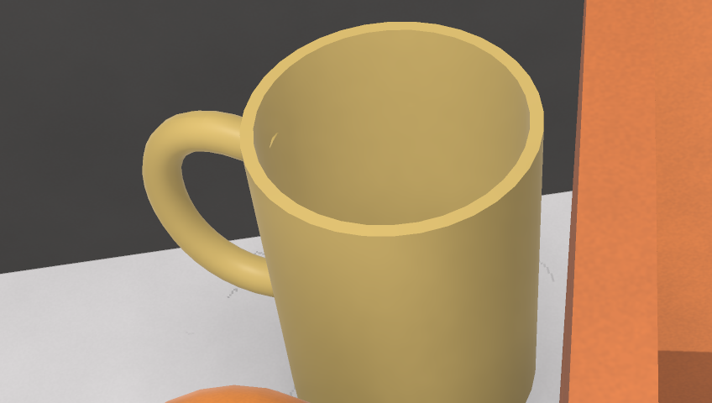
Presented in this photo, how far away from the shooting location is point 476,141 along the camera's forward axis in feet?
1.002

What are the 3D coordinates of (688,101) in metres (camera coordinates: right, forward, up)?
(0.056, 0.208, 0.017)

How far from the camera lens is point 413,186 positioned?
1.077 feet

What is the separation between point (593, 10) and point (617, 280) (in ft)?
0.152

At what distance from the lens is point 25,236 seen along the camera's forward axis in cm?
48.6

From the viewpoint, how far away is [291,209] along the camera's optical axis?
0.831ft

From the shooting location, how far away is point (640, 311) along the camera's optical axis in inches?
5.23

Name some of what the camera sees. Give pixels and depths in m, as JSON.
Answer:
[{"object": "mug", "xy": [382, 163], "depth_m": 0.321}]

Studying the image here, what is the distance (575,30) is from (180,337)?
0.611ft

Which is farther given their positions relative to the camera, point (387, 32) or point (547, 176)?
point (547, 176)

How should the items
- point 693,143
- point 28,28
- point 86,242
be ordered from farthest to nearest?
point 86,242
point 28,28
point 693,143

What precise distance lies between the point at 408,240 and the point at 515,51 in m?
0.211

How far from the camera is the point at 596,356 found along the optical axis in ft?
0.425

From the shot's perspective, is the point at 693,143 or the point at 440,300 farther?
the point at 440,300

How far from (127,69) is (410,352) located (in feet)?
0.641

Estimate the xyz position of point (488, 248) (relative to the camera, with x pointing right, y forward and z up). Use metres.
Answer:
(0.028, 0.259, -0.010)

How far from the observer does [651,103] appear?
0.154 metres

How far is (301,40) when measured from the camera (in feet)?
1.405
